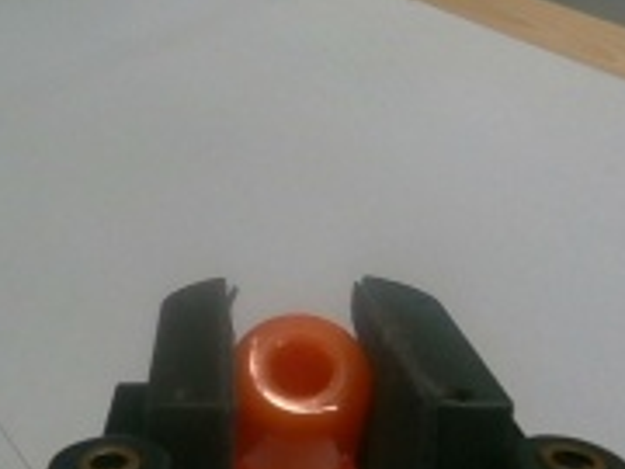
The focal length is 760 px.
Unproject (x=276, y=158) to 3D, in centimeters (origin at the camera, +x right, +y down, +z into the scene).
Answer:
(-1.5, -2.9, 29.4)

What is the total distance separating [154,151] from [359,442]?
0.727 ft

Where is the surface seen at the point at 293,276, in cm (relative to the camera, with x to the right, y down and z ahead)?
(-0.7, 1.3, 24.2)

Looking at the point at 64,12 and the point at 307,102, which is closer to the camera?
the point at 307,102

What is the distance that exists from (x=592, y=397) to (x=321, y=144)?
0.471 feet

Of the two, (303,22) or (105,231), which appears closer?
(105,231)

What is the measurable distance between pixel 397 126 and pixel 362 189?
0.152ft

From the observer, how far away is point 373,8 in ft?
1.334

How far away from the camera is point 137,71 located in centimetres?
34.6

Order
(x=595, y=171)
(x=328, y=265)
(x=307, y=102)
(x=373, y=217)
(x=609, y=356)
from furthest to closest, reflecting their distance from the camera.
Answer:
(x=307, y=102) → (x=595, y=171) → (x=373, y=217) → (x=328, y=265) → (x=609, y=356)

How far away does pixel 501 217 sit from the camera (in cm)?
27.1

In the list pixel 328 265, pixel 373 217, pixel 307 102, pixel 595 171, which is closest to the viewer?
pixel 328 265

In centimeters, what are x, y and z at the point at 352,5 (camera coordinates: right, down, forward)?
(1.9, -11.9, 41.1)

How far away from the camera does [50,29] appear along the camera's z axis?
1.236ft

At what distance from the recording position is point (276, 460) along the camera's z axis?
0.297 feet

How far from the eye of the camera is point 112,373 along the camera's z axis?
0.673ft

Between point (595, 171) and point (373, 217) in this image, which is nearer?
point (373, 217)

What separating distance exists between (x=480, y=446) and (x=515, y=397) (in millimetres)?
139

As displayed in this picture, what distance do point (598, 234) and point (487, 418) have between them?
0.208 meters

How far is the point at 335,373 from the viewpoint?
0.304 feet

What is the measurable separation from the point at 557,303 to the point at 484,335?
0.028m

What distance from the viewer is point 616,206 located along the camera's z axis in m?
0.278

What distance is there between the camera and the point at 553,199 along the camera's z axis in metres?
0.281
